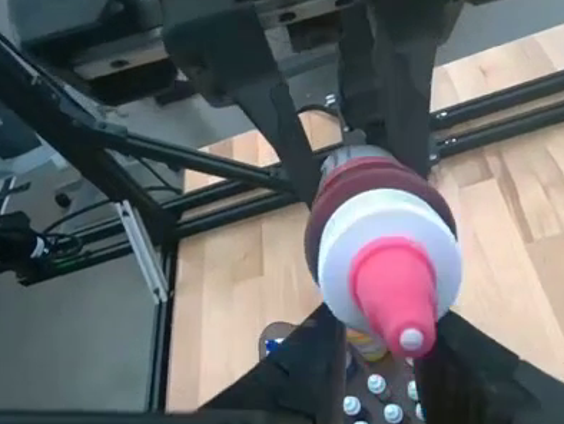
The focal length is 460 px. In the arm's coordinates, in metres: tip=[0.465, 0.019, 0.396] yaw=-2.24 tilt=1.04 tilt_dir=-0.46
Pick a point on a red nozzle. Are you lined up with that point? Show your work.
Red nozzle: at (394, 280)
Where the gripper would land, going straight down: (378, 331)
Gap right in the image ≈ 0.010 m
Gap up in the image ≈ -0.008 m (measured parallel to the ground, though from here the point appears above the landing spot)
Image right, in the arm's axes = (cos(yaw), sin(yaw)) = (cos(-2.24), sin(-2.24)) = (-0.620, -0.784)
Image up, in the arm's axes = (-sin(yaw), cos(yaw)) = (0.784, -0.620)
Move = gap right × image right + gap up × image up = 0.010 × (-0.620, -0.784) + (-0.008) × (0.784, -0.620) = (-0.012, -0.003) m
Target = tip + move = (0.465, 0.019) + (-0.012, -0.003) = (0.453, 0.016) m
Distance to move = √((-0.012)² + (-0.003)²) = 0.012 m
Lined up (within 0.02 m)? 0.012 < 0.02, so yes
